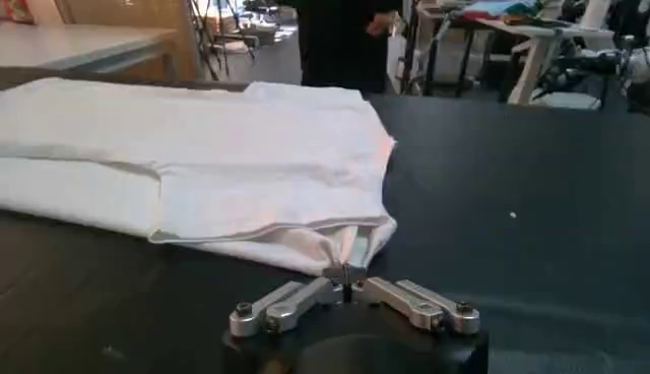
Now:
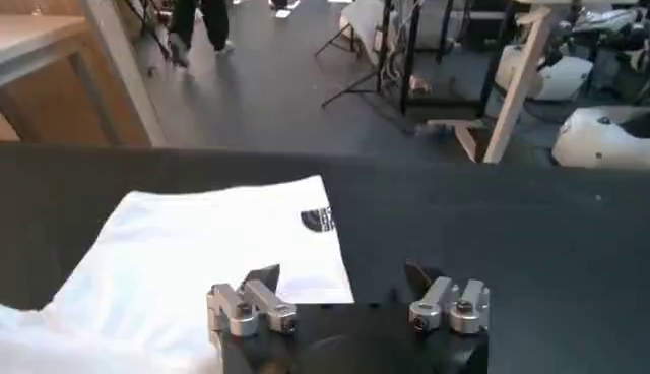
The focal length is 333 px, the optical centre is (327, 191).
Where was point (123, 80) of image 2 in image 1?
[199, 73]
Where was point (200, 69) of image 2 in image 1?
hidden
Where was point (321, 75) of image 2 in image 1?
hidden
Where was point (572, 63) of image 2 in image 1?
[581, 98]
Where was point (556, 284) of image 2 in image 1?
[462, 132]
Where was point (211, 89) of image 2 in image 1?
hidden
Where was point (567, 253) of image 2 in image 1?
[474, 125]
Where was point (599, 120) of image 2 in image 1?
hidden
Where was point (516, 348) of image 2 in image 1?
[431, 145]
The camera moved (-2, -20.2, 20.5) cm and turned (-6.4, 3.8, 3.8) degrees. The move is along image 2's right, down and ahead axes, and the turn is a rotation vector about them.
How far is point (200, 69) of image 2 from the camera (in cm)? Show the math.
Same point in image 1: hidden, so can't triangulate
Estimated depth ≈ 284.8 cm
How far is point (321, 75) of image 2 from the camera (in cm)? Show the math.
Same point in image 1: hidden, so can't triangulate
Estimated depth ≈ 271.2 cm
